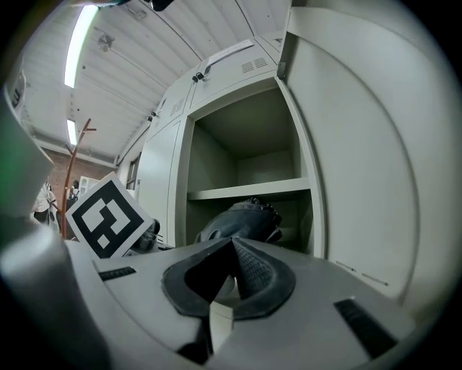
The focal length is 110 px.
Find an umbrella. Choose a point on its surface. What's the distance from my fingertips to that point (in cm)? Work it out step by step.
Where the fingertips would meet: at (225, 234), depth: about 10.7 cm
Umbrella: at (242, 214), depth: about 16.5 cm
Ahead = object depth - fingertip depth = 16.5 - 10.7 = 5.8 cm
Right of the fingertips: about 2.3 cm
Down from the fingertips: about -0.4 cm
Total distance = sqrt(ahead^2 + right^2 + down^2) = sqrt(5.8^2 + 2.3^2 + (-0.4)^2) = 6.3 cm
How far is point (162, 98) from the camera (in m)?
0.484
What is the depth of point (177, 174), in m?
0.234
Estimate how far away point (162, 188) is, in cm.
25.4
